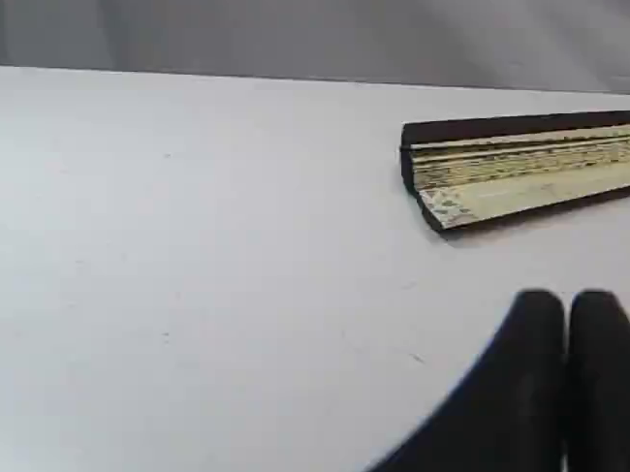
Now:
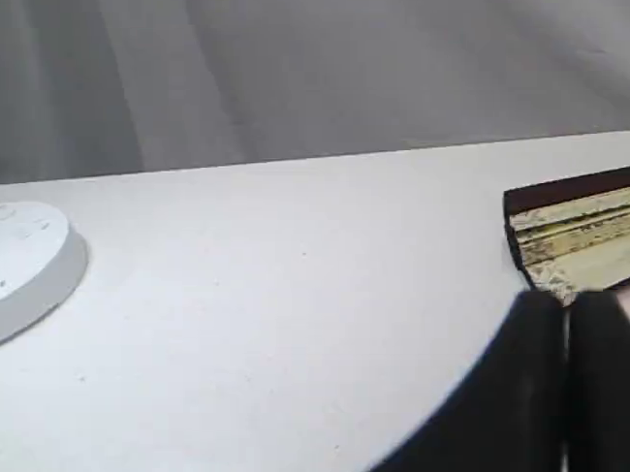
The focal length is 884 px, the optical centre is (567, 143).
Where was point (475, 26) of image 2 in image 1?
[397, 22]
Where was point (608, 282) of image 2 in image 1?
[505, 210]
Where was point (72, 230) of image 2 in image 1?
out of view
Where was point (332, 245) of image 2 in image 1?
[205, 150]
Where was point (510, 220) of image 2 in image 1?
[407, 145]
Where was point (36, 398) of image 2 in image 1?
out of view
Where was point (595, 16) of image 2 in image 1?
[522, 30]
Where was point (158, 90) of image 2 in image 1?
[44, 41]
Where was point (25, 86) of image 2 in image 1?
out of view
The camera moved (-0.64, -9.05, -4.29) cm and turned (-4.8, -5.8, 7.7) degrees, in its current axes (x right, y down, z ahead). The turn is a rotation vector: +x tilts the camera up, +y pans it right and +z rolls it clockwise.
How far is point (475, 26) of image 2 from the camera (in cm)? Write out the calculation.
Match in image 1: (397, 22)
Lens distortion: small
Without the rotation = (397, 22) rotated by (4.8, 5.8, -7.7) degrees = (467, -34)
Disparity in y = -34 - 26 = -60 px
Pixels from centre = -34 - 143 = -177 px
Depth = (focal length * move down - pixels from centre * move ahead) / disparity = (884 * (-9.05) - (-177) * (-4.29)) / (-60) = (-8000.2 - 759.33) / (-60) = -8759.53 / (-60) = 146.0 cm
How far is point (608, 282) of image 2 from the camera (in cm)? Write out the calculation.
Match in image 1: (505, 210)
Lens distortion: small
Without the rotation = (505, 210) rotated by (4.8, 5.8, -7.7) degrees = (599, 138)
Disparity in y = 138 - 282 = -144 px
Pixels from centre = 138 - 143 = -5 px
Depth = (focal length * move down - pixels from centre * move ahead) / disparity = (884 * (-9.05) - (-5) * (-4.29)) / (-144) = (-8000.2 - 21.45) / (-144) = -8021.65 / (-144) = 55.7 cm
